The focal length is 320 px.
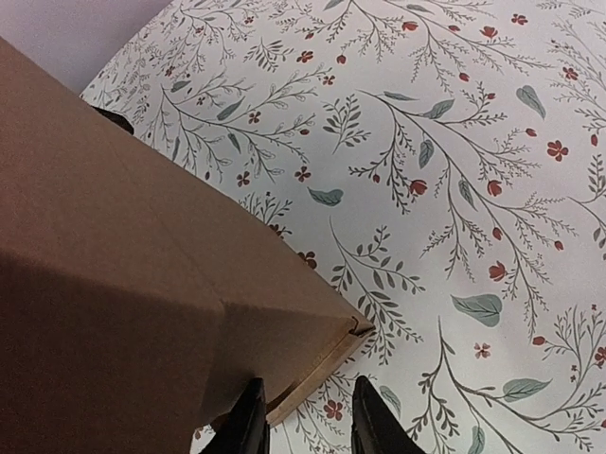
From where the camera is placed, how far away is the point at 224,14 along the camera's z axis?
371 mm

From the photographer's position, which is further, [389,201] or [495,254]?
[389,201]

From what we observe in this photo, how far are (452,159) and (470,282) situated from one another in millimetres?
85

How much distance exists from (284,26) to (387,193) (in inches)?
9.19

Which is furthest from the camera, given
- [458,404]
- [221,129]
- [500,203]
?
[221,129]

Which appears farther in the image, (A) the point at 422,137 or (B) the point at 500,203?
(A) the point at 422,137

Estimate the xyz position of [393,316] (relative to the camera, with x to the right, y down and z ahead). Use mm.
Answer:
(56, 58, 193)

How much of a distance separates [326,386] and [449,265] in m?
0.11

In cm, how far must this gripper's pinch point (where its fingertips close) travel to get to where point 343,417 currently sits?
12.0

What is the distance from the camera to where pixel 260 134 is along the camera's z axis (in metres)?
0.28

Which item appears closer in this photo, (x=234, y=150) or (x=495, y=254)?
(x=495, y=254)

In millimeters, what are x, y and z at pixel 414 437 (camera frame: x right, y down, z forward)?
(69, 133, 164)

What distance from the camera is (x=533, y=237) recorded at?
6.70 inches

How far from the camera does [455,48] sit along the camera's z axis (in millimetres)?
227

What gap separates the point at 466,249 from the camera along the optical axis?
187mm

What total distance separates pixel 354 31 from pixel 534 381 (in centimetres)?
32.3

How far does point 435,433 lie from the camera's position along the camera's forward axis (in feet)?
0.53

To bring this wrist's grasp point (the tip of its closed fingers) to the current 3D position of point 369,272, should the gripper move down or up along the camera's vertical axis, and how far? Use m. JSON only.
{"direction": "up", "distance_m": 0.021}

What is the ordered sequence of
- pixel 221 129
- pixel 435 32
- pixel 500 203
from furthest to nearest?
pixel 221 129, pixel 435 32, pixel 500 203

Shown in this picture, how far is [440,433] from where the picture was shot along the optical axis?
0.16 m

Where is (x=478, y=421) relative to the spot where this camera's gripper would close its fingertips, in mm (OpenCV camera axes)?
(105, 67, 59)

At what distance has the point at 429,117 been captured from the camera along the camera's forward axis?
220 millimetres

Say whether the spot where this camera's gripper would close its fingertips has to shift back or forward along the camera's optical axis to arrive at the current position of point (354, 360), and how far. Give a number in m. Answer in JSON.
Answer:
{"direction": "forward", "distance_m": 0.101}

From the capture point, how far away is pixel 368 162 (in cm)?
22.9

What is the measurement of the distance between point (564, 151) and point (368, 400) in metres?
0.22

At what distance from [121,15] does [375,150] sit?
59.4 cm

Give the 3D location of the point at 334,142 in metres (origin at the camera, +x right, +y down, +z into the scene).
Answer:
(0.023, -0.064, 0.244)
